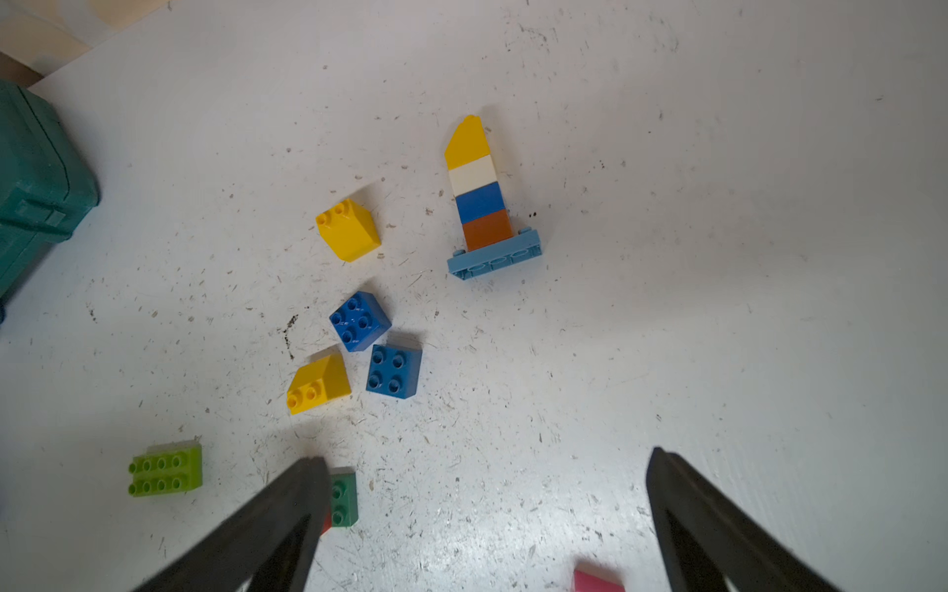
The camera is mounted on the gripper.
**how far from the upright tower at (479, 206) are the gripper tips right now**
16.9 cm.

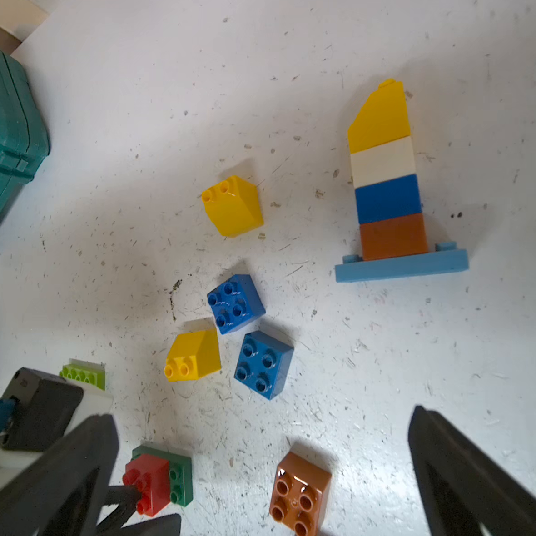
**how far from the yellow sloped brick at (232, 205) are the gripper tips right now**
15.5 cm.

